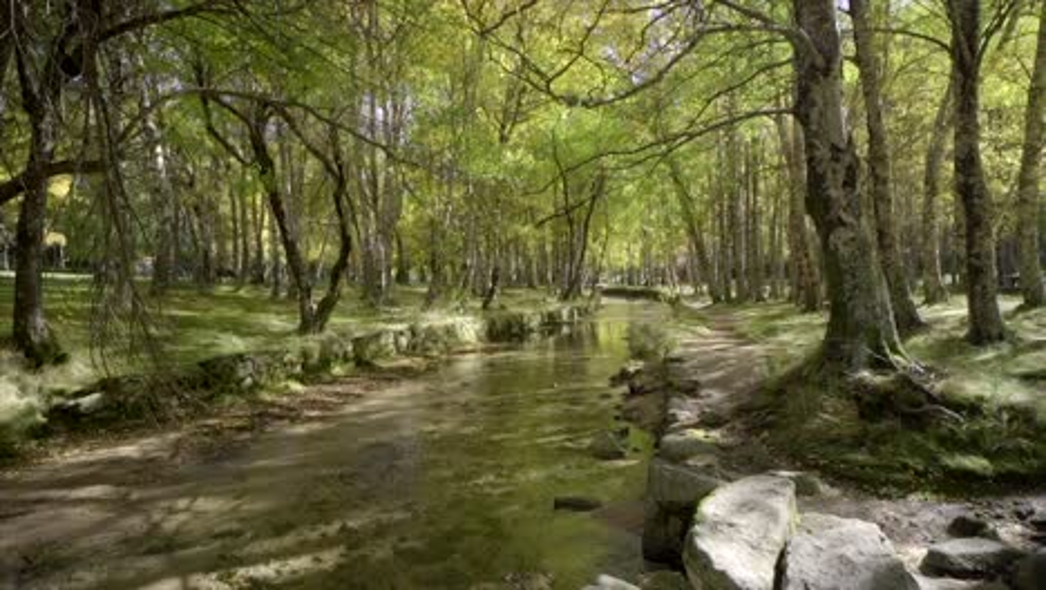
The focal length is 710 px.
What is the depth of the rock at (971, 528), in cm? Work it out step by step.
Edges: (946, 529), (995, 530)
Real size ≈ 35.6 cm
Apparent size = sqrt((995 - 946)^2 + (530 - 529)^2) = 49 px
Distance = focal length * real size / apparent size = 710 * 35.6 / 49 = 515.8 cm
